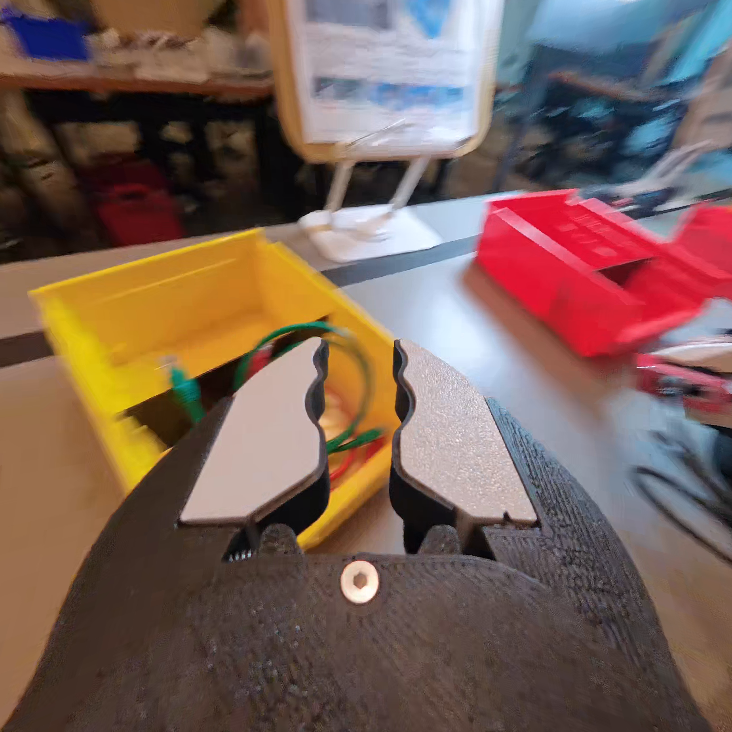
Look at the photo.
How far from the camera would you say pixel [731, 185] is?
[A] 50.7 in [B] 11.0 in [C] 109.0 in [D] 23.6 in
A
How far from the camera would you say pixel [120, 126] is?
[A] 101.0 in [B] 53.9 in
A
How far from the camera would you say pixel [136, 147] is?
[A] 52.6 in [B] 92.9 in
B
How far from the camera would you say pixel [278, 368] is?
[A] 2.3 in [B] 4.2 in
B
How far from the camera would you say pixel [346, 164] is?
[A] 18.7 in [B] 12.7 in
A
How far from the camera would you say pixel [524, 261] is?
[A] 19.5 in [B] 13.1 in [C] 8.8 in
A
